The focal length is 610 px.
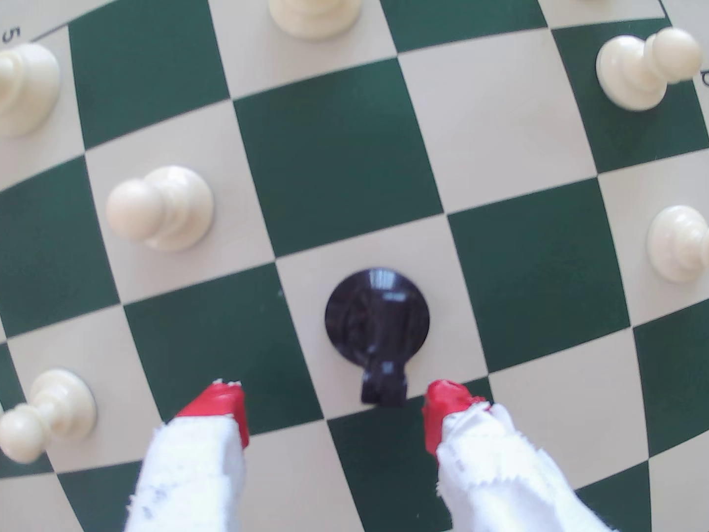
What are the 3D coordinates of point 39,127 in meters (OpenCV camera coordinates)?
(-0.077, -0.034, 0.124)

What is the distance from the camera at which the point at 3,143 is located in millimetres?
124

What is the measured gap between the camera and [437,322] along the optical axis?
12.9 cm

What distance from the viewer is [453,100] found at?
0.413 feet

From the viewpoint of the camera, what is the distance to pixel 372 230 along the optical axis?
12.8 centimetres

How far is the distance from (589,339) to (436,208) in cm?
4.7

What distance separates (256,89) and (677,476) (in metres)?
0.144

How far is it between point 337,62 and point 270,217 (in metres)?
0.036

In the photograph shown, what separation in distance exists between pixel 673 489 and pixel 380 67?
0.433 ft

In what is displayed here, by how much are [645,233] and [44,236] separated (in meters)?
0.142

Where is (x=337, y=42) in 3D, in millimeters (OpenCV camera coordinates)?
(-4, -49, 124)

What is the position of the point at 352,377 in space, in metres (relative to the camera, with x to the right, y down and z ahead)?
(0.000, 0.024, 0.130)

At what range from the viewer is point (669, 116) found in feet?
0.415

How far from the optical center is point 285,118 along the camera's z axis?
126mm

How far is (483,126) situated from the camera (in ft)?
0.414

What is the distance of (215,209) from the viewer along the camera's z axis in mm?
127

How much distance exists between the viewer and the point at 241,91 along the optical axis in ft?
0.410

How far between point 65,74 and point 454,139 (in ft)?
0.306
